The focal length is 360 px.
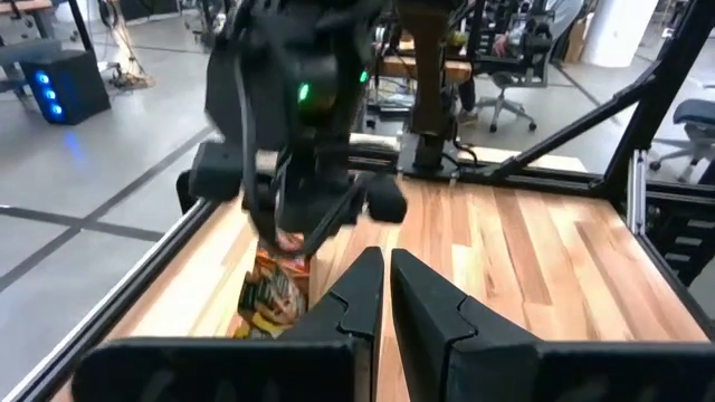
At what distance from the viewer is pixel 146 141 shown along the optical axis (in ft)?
9.203

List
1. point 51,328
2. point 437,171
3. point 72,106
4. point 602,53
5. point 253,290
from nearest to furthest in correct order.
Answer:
point 253,290, point 437,171, point 51,328, point 72,106, point 602,53

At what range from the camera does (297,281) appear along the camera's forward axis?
0.446m

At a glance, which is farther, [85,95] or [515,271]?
[85,95]

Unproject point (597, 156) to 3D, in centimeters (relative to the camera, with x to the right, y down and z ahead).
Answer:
(175.6, -35.0, 265.8)

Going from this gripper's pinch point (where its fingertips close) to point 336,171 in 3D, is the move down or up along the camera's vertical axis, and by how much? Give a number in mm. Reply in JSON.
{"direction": "up", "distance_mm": 44}

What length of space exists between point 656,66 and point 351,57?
598 millimetres

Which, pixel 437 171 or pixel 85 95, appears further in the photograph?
pixel 85 95

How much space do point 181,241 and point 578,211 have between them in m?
0.697

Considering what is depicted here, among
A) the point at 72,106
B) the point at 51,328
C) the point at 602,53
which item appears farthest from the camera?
the point at 602,53

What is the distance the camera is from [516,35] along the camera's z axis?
2073 mm

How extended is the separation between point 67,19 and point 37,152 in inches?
66.97

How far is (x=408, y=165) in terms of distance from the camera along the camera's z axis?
76.1 centimetres

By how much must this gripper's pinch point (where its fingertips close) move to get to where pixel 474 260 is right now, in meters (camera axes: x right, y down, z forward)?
(0.165, 0.068, 0.444)

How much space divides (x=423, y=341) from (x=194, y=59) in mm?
5531

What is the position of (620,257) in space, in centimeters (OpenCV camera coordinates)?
(41.6, 8.5, 57.2)

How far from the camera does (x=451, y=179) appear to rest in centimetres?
72.9

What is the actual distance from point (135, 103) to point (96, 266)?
2392mm

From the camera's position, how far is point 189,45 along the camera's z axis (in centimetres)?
501.8

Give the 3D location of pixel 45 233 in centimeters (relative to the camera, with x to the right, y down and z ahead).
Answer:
(-163.8, 15.6, 186.1)

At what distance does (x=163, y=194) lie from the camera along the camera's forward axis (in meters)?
2.211

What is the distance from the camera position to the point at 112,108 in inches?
131.88

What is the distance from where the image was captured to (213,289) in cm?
48.6

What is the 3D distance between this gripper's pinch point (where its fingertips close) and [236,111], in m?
0.146

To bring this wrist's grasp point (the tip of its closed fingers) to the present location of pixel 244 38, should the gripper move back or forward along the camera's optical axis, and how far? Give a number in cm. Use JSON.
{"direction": "forward", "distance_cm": 8.3}

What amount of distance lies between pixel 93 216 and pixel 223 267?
196.7 cm

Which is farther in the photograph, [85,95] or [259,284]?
[85,95]
